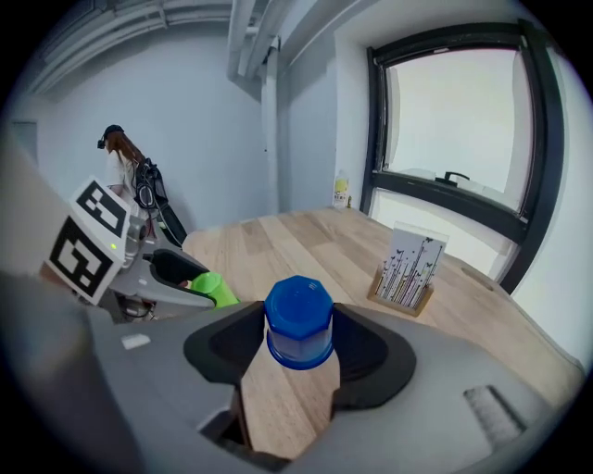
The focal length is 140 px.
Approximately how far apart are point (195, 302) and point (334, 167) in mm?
817

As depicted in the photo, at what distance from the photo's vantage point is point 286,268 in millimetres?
318

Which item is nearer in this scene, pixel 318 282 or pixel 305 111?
pixel 318 282

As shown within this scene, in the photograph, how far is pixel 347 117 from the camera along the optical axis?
0.609 metres

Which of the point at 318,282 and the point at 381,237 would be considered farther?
the point at 381,237

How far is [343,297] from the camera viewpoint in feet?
0.793

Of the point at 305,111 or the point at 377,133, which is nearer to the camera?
the point at 377,133

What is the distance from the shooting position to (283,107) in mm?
1062

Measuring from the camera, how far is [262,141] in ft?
4.108

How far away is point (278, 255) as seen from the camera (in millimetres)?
367

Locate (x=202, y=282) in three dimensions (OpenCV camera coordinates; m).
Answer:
(-0.138, 0.069, 0.171)

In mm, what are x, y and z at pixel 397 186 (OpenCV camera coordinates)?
(572, -280, 687)

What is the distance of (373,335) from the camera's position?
0.052 metres

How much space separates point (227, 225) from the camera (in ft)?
1.813

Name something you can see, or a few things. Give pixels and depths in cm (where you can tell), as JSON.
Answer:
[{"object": "upturned blue cup", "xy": [298, 321], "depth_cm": 8.2}, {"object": "person", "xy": [120, 167]}, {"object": "card holder", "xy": [405, 269], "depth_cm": 19.6}]

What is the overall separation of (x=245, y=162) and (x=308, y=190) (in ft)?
2.730

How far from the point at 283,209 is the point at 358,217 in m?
1.044

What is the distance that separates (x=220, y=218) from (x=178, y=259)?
60.67 inches
